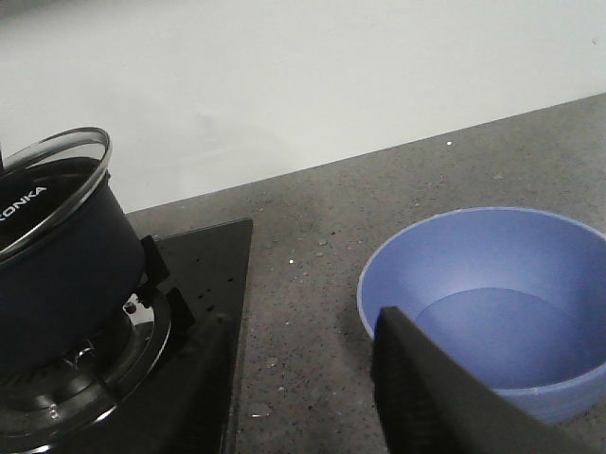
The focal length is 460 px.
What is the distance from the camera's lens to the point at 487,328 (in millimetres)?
313

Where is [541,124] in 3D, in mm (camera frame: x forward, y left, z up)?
(563, -283, 112)

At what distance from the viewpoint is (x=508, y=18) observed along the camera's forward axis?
1.813ft

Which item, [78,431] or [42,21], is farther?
[42,21]

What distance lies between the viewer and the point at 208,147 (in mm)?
601

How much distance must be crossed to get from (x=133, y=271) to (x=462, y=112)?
1.502 ft

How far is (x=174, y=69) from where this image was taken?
547mm

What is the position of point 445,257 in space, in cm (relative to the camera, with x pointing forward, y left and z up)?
(34.2, -10.2, -3.0)

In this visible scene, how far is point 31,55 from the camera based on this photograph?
52.7cm

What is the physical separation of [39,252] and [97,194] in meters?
0.06

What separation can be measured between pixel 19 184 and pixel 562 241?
393mm

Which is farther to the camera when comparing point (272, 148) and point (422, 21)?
point (272, 148)

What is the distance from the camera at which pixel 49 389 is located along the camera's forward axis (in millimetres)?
339

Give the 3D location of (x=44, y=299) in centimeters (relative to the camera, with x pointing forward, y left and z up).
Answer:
(29.8, 16.7, -5.2)

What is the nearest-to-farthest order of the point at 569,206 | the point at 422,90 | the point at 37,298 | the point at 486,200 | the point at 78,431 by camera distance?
the point at 37,298 → the point at 78,431 → the point at 569,206 → the point at 486,200 → the point at 422,90

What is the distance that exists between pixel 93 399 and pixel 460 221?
0.30 m

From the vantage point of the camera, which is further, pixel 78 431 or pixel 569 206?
pixel 569 206

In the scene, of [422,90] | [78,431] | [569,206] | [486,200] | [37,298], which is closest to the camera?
[37,298]

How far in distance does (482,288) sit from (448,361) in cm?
27.6

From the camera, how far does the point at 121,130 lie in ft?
1.90

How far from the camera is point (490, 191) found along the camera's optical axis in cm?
47.3

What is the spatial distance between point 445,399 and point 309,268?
0.37m

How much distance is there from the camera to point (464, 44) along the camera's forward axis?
566mm
